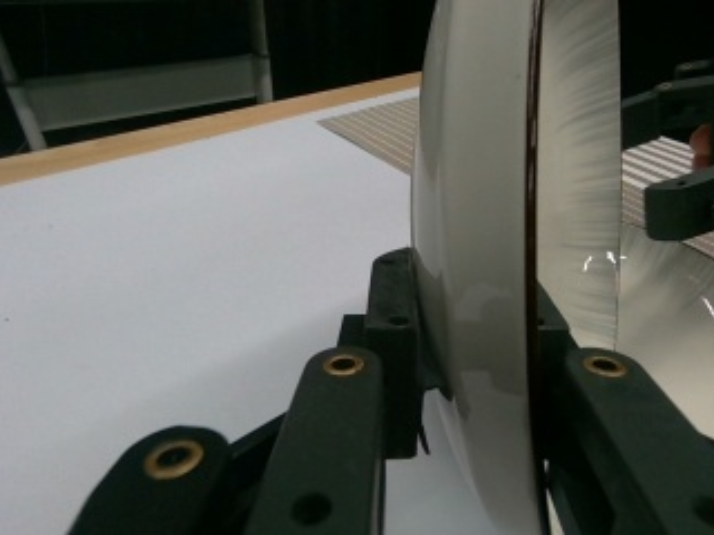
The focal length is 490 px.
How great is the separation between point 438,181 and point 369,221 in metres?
0.275

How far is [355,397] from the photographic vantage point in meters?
0.066

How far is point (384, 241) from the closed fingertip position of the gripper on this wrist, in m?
0.218

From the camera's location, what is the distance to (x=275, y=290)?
0.287 meters

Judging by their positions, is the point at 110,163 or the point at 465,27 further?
the point at 110,163

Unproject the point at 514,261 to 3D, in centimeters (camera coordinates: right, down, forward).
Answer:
(2.3, -0.1, 6.8)

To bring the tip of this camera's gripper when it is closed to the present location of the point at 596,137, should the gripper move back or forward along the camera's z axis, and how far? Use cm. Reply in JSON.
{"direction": "forward", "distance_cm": 7.9}

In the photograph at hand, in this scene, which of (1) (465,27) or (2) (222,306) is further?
(2) (222,306)

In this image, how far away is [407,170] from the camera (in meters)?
0.410

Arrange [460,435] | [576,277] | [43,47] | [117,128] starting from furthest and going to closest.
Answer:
[117,128] → [43,47] → [576,277] → [460,435]

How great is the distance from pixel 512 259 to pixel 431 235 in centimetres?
1.4

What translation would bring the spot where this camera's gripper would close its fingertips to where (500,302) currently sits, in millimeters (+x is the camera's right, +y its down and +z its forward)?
(2, -3, -44)

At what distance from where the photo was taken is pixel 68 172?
15.45 inches

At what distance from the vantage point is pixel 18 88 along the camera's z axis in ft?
4.562

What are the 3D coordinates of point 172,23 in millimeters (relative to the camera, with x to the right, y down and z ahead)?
(-573, -767, 1565)

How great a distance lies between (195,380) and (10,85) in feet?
5.001

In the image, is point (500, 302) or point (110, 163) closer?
point (500, 302)

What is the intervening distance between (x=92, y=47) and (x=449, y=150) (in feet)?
5.636

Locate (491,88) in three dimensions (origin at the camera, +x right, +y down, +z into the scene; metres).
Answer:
(0.019, -0.026, 0.067)

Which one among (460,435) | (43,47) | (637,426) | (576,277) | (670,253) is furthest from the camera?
(43,47)

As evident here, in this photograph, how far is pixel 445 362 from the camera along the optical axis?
8.0cm

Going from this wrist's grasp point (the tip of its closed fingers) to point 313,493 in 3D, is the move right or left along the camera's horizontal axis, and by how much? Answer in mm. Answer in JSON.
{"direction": "left", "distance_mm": 24}

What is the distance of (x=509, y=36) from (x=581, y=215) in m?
0.156

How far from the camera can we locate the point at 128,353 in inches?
9.73

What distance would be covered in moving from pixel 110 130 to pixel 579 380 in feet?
5.879

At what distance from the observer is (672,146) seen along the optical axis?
0.475m

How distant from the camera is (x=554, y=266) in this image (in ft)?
0.661
